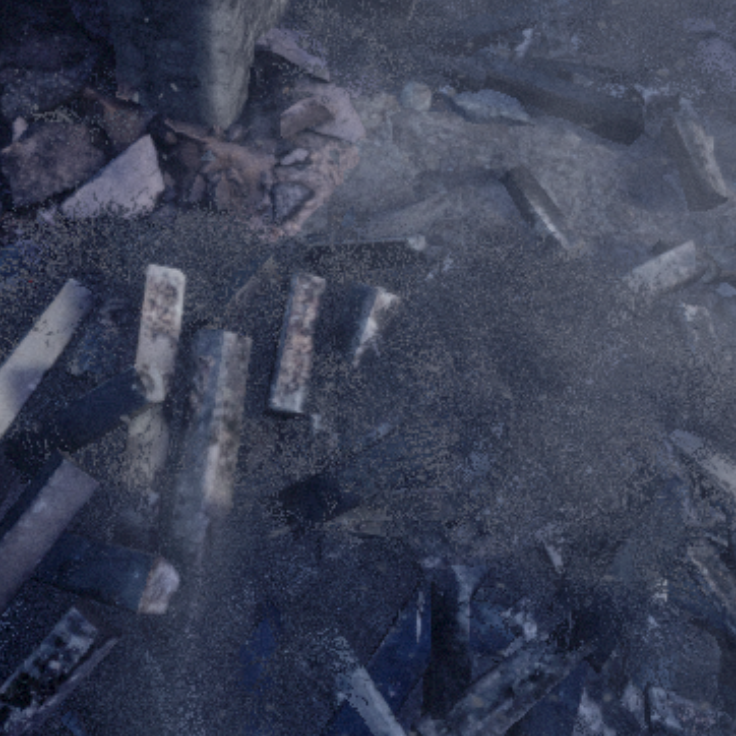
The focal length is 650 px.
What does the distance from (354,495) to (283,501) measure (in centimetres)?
37

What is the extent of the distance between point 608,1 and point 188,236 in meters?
4.44

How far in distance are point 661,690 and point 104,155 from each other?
14.8ft

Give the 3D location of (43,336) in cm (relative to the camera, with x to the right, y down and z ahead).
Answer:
(-176, -17, 327)

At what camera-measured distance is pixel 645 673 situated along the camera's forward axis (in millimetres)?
3427

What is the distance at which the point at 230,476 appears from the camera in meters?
3.21

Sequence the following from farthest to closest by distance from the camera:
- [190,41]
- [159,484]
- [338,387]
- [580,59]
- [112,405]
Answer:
[580,59]
[190,41]
[338,387]
[159,484]
[112,405]

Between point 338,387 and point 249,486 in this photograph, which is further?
point 338,387

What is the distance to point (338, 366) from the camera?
364cm

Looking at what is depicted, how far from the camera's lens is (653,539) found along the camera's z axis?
11.8 feet

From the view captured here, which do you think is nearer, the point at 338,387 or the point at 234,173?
the point at 338,387

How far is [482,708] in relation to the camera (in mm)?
3097

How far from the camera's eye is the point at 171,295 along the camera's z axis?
339 cm

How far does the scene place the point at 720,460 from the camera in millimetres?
4004

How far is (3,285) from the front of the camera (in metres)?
3.68

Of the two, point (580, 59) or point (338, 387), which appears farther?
point (580, 59)

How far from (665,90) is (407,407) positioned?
3.79 metres

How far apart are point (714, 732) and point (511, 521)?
3.90 ft

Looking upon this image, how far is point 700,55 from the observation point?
586 centimetres

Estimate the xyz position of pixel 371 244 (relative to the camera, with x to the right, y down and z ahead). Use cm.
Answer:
(-1, -80, 423)

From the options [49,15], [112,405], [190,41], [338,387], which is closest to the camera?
[112,405]

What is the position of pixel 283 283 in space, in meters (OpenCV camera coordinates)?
(-0.54, -0.52, 3.95)

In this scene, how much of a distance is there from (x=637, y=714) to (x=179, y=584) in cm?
218
